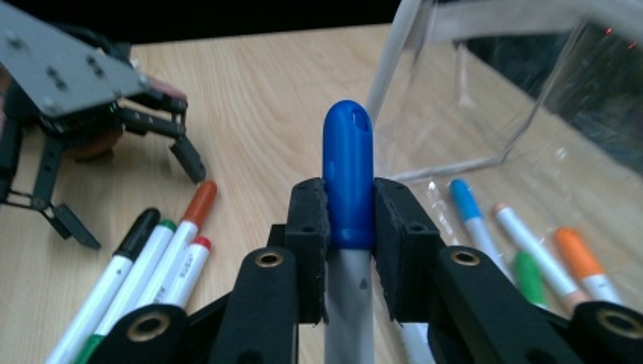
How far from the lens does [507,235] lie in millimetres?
288

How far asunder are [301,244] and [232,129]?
0.300 metres

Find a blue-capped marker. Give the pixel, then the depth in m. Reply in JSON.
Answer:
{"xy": [346, 170], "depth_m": 0.119}

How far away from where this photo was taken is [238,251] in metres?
0.257

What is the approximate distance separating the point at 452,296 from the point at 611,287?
27.4 cm

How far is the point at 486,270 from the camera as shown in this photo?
67mm

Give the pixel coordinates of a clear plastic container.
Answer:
(487,99)

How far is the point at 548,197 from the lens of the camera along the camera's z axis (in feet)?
1.070

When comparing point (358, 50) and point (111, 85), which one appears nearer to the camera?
point (111, 85)

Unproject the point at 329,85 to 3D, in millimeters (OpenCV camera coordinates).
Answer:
(12, -127, 430)

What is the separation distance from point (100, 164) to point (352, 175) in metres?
0.284

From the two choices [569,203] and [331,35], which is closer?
[569,203]

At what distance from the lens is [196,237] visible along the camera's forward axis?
0.858ft

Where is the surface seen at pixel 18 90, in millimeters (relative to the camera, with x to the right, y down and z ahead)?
(-192, -59, 208)

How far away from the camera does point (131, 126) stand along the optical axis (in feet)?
0.861

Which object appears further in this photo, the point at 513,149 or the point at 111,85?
the point at 513,149

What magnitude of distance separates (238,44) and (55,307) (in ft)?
1.297

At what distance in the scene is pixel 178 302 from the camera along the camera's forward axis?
0.700ft

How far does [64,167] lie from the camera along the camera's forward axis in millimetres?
296
